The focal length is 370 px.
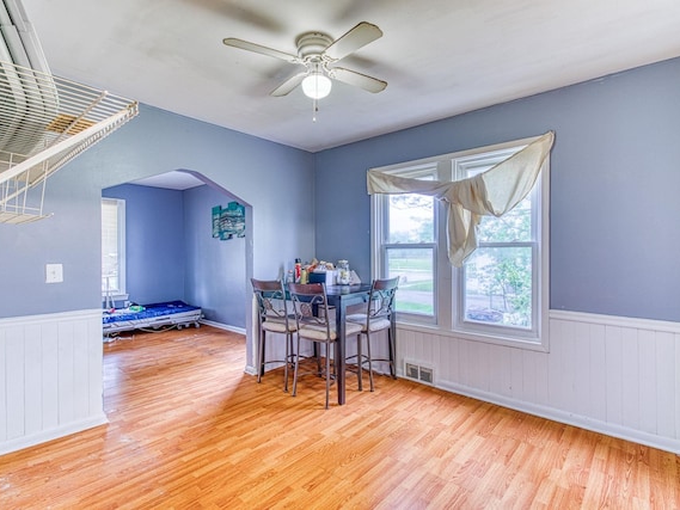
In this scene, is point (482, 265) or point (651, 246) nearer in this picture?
point (651, 246)

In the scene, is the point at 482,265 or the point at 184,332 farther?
the point at 184,332

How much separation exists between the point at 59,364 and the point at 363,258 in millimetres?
2623

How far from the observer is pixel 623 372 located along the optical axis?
2.43 meters

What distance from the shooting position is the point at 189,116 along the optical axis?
10.1 ft

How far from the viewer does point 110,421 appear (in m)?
2.59

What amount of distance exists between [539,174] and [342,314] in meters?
1.80

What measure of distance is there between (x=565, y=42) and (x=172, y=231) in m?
5.90

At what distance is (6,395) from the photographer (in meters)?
2.20

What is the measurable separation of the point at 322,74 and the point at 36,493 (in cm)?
267

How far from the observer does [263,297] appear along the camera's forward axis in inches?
129

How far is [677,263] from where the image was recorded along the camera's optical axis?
2248 millimetres

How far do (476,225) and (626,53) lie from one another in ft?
4.40

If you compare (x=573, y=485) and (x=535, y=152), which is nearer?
(x=573, y=485)

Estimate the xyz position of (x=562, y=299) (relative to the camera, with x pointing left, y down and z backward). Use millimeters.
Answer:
(-1573, 313, -2651)

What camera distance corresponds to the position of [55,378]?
2389 millimetres

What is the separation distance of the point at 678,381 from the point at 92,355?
12.4ft

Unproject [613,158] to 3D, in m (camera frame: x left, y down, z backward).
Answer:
(-1.78, -0.63, -2.44)

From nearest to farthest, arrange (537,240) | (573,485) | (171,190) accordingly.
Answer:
1. (573,485)
2. (537,240)
3. (171,190)

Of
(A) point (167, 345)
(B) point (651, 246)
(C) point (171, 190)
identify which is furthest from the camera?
(C) point (171, 190)

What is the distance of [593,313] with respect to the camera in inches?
99.4

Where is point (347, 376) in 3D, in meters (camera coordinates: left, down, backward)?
(-0.07, 1.16, -3.52)

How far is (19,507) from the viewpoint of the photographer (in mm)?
1718
